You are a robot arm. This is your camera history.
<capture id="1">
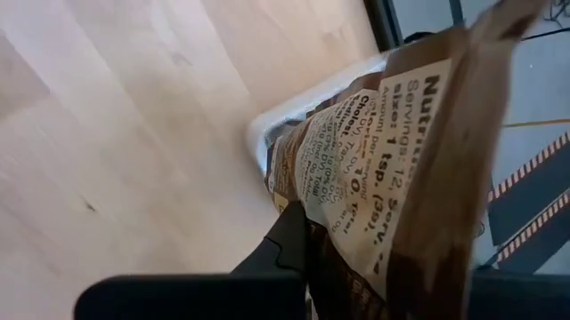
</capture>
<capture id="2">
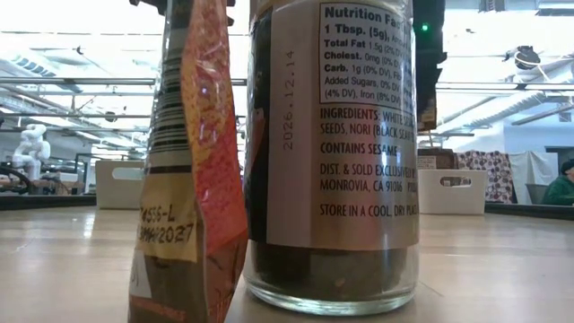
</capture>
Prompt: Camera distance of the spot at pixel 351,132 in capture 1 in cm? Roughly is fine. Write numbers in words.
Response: Eight centimetres.

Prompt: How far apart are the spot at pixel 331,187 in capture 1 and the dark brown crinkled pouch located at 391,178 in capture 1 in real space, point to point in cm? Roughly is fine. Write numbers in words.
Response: Two centimetres.

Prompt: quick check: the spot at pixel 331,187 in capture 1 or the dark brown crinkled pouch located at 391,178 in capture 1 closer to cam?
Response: The dark brown crinkled pouch located at 391,178 in capture 1.

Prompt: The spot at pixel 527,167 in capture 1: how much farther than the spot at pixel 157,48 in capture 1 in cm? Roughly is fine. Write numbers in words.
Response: One hundred seventy-five centimetres.

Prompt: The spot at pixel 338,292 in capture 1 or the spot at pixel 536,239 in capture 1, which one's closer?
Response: The spot at pixel 338,292 in capture 1.

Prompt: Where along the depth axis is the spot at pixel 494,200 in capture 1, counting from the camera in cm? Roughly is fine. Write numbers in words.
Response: One hundred ninety-three centimetres.

